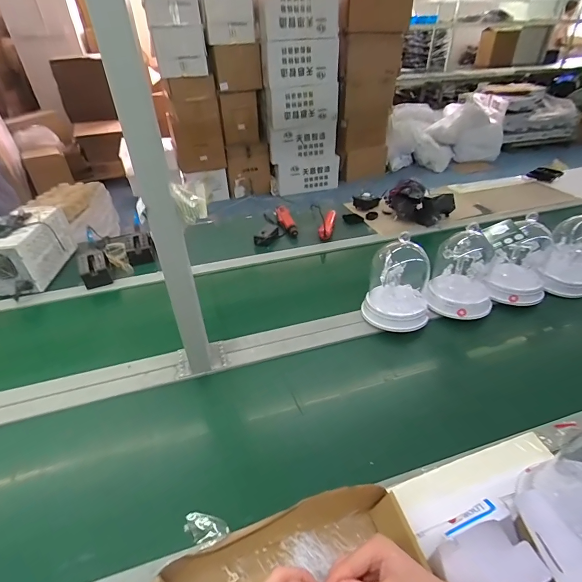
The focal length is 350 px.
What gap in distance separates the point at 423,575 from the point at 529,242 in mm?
769

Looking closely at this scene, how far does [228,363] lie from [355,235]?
0.70 meters

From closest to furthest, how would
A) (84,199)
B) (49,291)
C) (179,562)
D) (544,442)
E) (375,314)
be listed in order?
(179,562) → (544,442) → (375,314) → (49,291) → (84,199)

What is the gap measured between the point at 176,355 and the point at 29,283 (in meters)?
0.51

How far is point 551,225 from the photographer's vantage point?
169.1 centimetres

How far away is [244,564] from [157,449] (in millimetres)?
361

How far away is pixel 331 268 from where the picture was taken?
1227mm

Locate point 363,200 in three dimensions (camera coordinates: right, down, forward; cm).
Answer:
(26.5, -33.2, 127.8)

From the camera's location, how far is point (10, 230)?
927 mm

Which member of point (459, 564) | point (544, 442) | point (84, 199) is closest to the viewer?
point (459, 564)

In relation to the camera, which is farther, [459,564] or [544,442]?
[544,442]

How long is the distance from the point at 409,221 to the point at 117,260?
0.98m

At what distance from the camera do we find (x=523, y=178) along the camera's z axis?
1.46m

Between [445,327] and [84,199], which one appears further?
[84,199]

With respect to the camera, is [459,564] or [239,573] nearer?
[459,564]

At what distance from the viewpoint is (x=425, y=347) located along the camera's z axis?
909 mm

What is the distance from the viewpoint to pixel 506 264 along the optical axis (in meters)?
0.86

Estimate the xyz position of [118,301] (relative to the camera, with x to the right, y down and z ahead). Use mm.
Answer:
(-482, 29, 972)

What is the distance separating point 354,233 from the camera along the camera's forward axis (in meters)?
1.25

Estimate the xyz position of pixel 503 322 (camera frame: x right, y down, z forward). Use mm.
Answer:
(607, 89, 996)

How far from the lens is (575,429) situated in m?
0.59

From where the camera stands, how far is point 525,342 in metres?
1.09

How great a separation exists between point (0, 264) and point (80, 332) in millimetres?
254
